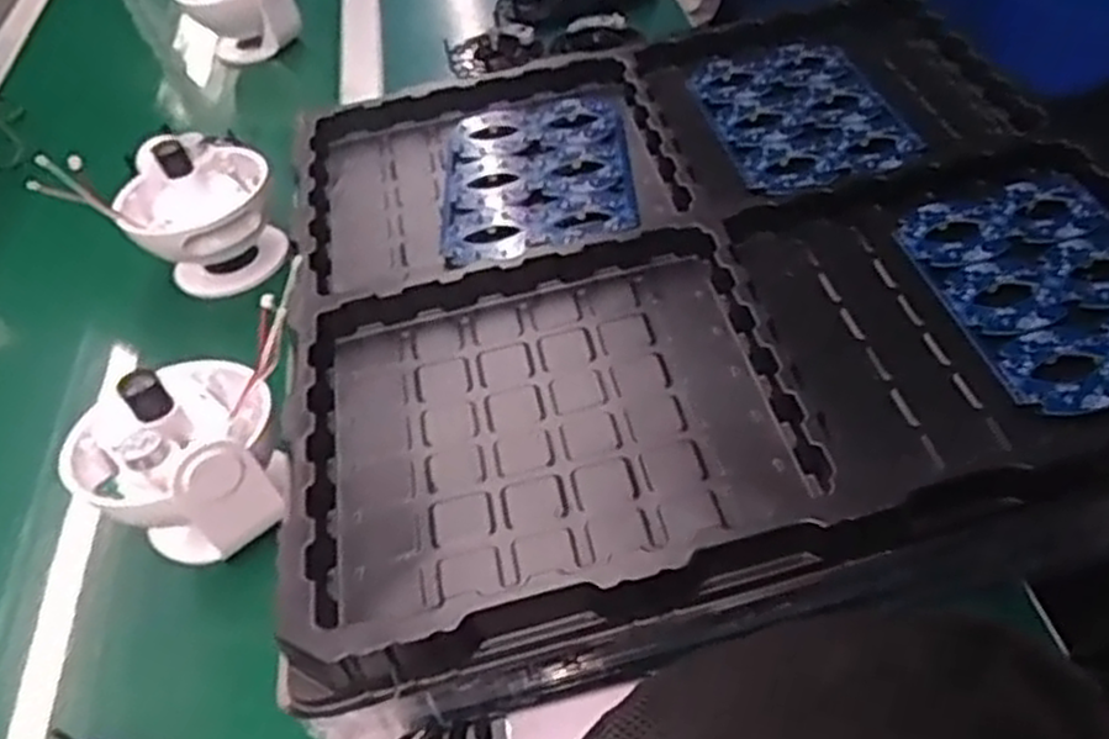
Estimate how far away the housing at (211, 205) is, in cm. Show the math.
Endpoints: (120, 230), (282, 230)
Physical size ≈ 13.3 cm
Size in pixels = 282 - 120 = 162 px
Focal length ≈ 920 px
Distance = focal length · physical size / size in pixels = 920 · 13.3 / 162 = 75.5 cm
